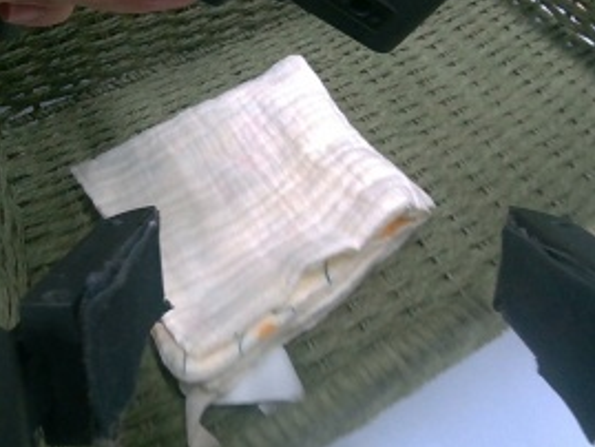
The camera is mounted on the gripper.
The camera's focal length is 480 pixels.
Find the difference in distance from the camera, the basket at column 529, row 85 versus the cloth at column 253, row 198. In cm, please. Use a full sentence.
The depth gap between the cloth at column 253, row 198 and the farther basket at column 529, row 85 is 5.6 centimeters.

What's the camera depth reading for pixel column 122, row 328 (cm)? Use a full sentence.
Relative to the camera, pixel column 122, row 328 sits at a depth of 7.7 centimeters.

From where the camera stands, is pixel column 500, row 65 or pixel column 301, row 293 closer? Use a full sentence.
Of the two, pixel column 500, row 65 and pixel column 301, row 293, the one nearest the camera is pixel column 301, row 293.

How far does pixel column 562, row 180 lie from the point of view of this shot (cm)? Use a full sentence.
The camera is separated from pixel column 562, row 180 by 26.8 centimeters.

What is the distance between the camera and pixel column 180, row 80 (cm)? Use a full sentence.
From where the picture was taken, pixel column 180, row 80 is about 31.7 centimeters away.

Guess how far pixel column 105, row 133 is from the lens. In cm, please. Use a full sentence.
From where the picture was taken, pixel column 105, row 133 is about 29.6 centimeters away.

